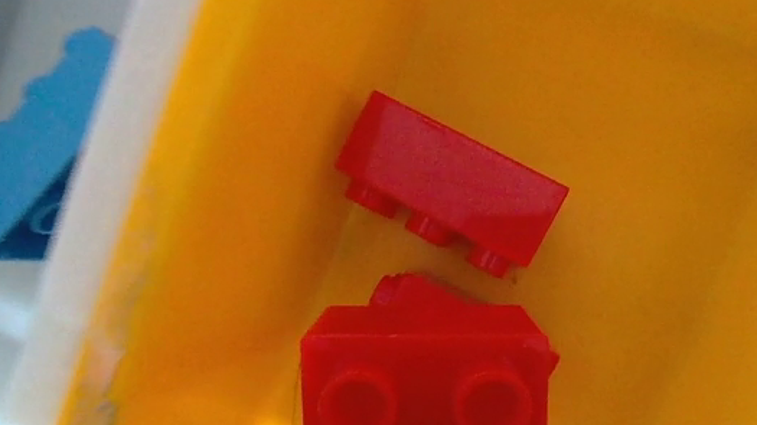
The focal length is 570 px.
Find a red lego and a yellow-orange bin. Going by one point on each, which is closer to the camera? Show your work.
Red lego: at (466, 190), depth ~ 12.0 cm
Yellow-orange bin: at (689, 77), depth ~ 14.4 cm
Depths: 12.0 < 14.4
Closer: red lego
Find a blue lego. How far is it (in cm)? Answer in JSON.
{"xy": [13, 185], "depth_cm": 13.9}
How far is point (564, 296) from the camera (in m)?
0.150
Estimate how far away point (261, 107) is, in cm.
9.8
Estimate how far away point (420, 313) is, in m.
0.085
